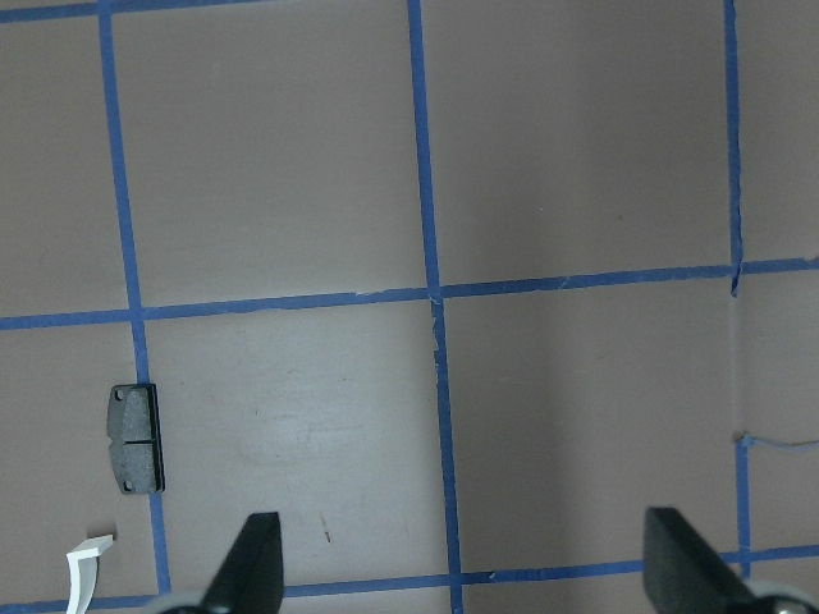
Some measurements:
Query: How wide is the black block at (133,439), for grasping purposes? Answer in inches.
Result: 1.7 inches
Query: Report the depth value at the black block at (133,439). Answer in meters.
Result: 0.472 meters
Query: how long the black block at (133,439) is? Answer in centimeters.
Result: 9.0 centimeters
